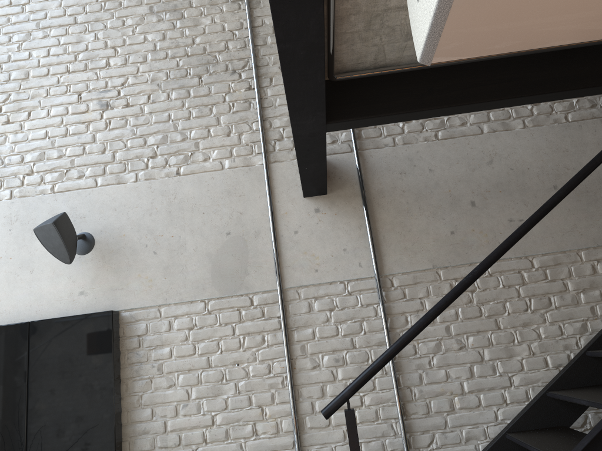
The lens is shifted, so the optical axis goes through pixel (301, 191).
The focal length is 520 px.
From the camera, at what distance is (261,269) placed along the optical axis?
10.1ft

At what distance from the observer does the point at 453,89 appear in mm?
2216

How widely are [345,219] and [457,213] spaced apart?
667 millimetres

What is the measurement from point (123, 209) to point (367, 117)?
1773 mm

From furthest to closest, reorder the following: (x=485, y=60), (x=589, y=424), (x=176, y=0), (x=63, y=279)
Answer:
(x=176, y=0)
(x=63, y=279)
(x=589, y=424)
(x=485, y=60)

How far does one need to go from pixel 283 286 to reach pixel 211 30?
1.81 m

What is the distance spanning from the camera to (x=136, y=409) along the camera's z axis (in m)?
2.90

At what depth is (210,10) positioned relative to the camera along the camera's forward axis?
362 cm

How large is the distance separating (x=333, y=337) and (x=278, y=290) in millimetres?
411

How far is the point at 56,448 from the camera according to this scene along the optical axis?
2.77 metres

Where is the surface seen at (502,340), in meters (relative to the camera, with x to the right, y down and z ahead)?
(1.12, 0.83, 2.89)

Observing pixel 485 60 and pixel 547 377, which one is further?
pixel 547 377

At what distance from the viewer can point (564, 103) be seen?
3279 millimetres

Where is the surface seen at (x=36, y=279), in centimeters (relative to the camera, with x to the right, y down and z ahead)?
(-159, 53, 313)

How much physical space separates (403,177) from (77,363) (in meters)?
2.16

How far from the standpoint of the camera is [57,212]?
128 inches

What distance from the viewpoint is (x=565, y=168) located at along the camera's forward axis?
3151 mm

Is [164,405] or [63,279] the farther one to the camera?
[63,279]

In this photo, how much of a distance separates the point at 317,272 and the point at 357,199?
1.67 feet

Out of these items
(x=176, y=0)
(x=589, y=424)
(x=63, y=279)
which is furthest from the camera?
(x=176, y=0)

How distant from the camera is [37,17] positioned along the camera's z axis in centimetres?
367

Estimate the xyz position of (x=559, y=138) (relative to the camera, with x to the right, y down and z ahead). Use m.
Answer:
(1.60, -0.33, 3.21)

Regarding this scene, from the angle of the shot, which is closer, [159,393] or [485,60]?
[485,60]
